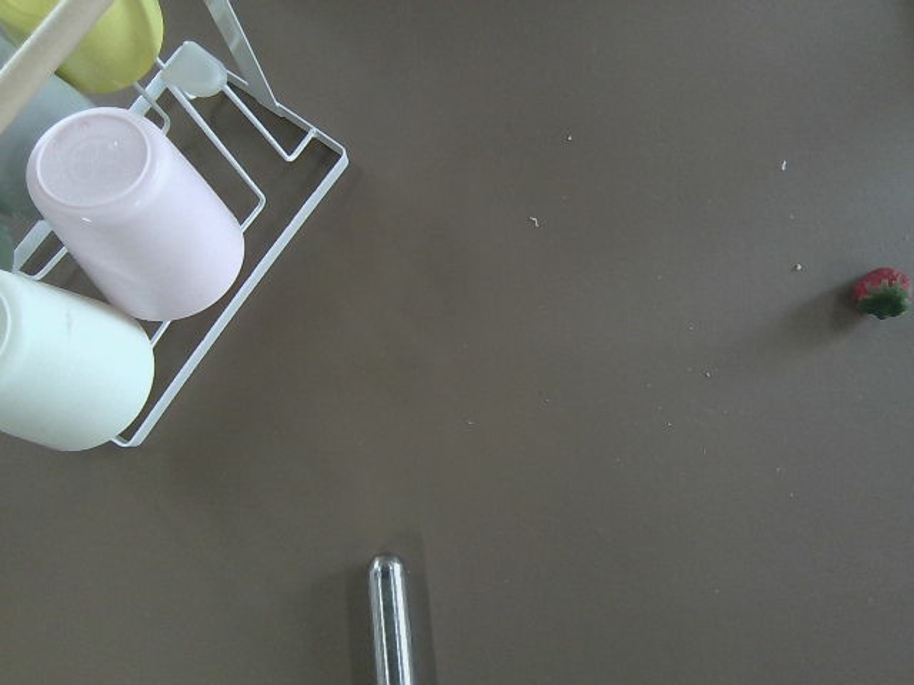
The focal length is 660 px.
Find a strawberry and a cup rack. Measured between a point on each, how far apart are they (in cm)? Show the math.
Strawberry: at (883, 291), depth ≈ 41.2 cm
Cup rack: at (252, 82), depth ≈ 40.7 cm
Offset in the image plane ≈ 41.1 cm
Depth offset = 41.2 - 40.7 = 0.5 cm
Straight-line distance = sqrt(offset in the image plane^2 + depth offset^2) = sqrt(41.1^2 + 0.5^2) = 41.1 cm
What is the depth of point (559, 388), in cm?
42.1
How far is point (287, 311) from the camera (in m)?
0.42
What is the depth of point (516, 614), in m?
0.40
